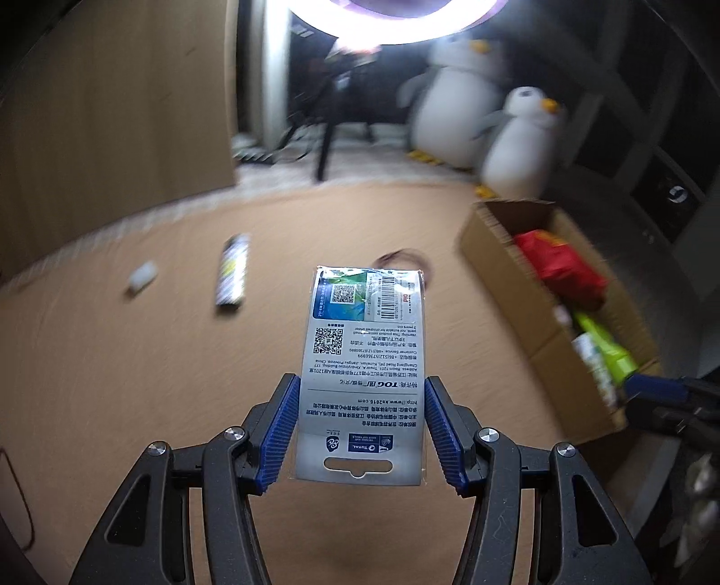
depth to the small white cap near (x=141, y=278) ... 21.2 cm
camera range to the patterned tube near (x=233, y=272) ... 23.1 cm
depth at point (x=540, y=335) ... 20.6 cm
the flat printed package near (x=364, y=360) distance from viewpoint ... 12.1 cm
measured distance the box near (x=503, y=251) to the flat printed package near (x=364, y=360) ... 18.3 cm
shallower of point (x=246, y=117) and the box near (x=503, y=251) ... The box near (x=503, y=251)
